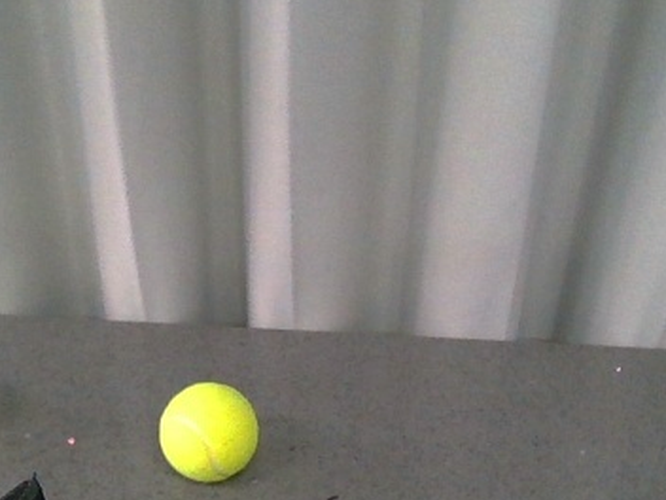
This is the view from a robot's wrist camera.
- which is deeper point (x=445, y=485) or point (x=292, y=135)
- point (x=292, y=135)
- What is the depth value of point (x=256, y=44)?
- around 61.3 cm
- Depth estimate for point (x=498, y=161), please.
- around 64.7 cm
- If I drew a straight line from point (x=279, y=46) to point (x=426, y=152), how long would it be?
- around 15.7 cm
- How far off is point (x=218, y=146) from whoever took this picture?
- around 67.7 cm
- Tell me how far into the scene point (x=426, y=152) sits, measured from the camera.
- around 66.9 cm
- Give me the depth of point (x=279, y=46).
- around 60.3 cm
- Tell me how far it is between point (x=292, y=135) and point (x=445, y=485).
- around 30.2 cm
